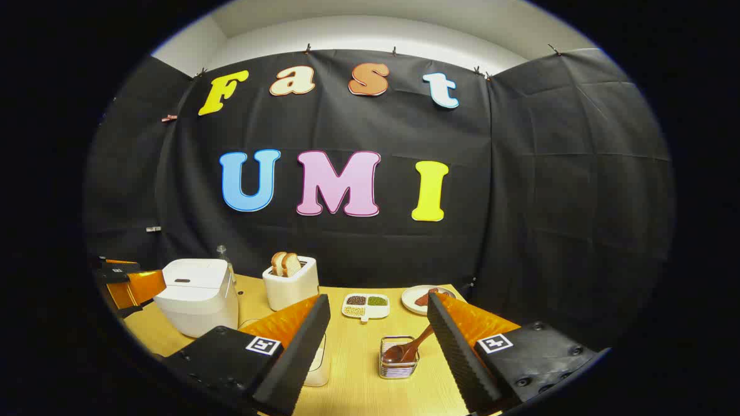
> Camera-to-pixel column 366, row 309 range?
0.590 m
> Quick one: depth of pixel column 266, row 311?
0.529 m
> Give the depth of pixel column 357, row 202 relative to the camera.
0.864 m
